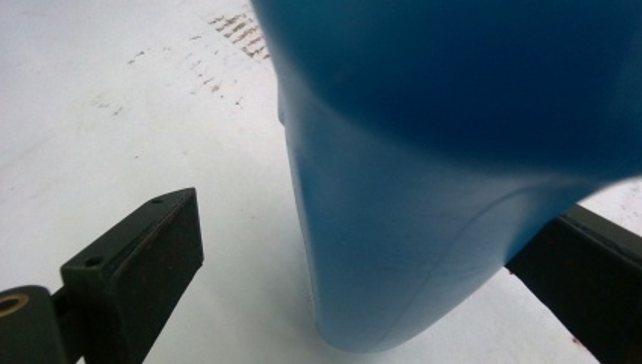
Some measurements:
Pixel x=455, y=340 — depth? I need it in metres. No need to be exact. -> 0.15 metres, roughly.
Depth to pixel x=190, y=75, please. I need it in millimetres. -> Somewhere near 245 millimetres.
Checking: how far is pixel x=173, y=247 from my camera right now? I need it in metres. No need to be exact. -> Estimated at 0.08 metres.
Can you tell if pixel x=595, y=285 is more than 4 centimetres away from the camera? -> yes
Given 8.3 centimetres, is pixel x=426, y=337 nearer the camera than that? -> no
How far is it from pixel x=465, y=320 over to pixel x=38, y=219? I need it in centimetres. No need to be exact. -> Looks like 24 centimetres.
